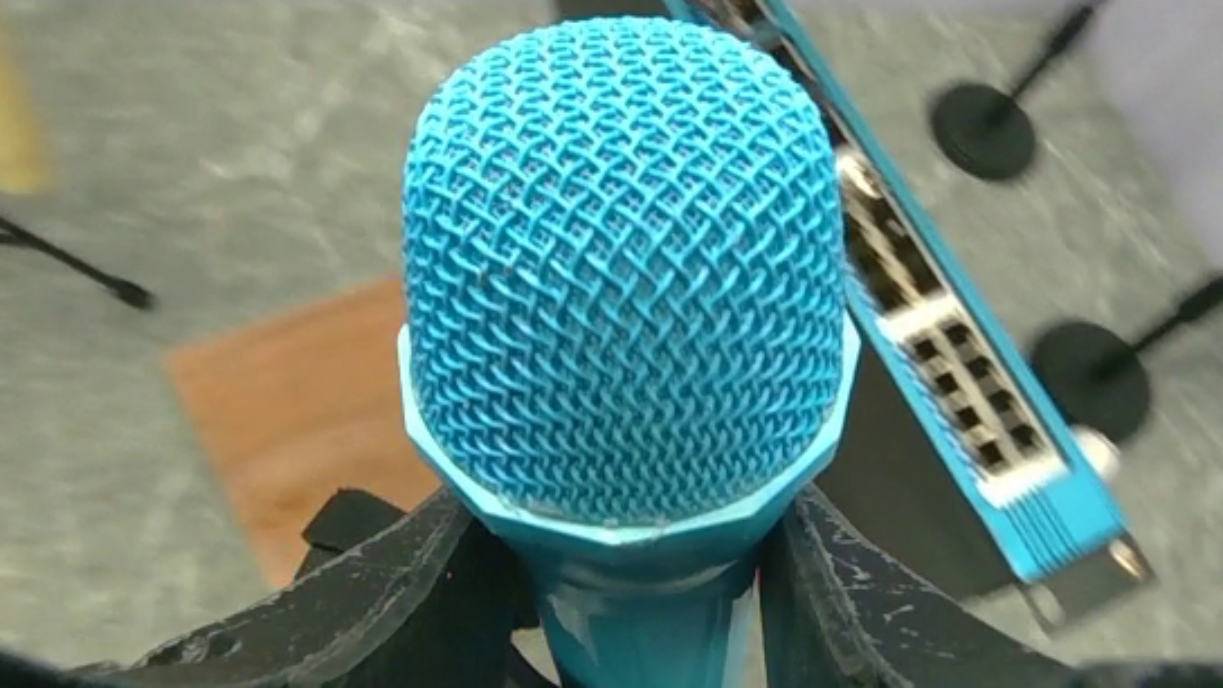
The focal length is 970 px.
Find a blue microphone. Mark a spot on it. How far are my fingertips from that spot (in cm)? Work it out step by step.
Where the fingertips would meet: at (645, 473), depth ≈ 14.9 cm
Blue microphone: at (630, 342), depth ≈ 8.5 cm
Forward = object depth - fingertip depth = 8.5 - 14.9 = -6.4 cm
Right of the fingertips ≈ 0.1 cm
Down from the fingertips ≈ -1.9 cm
Total distance = sqrt(forward^2 + right^2 + down^2) = sqrt((-6.4)^2 + 0.1^2 + (-1.9)^2) = 6.7 cm
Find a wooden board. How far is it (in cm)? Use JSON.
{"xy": [286, 385], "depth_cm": 55.1}
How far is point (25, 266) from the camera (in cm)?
54.9
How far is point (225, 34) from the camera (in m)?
0.672
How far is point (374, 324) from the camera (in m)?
0.586
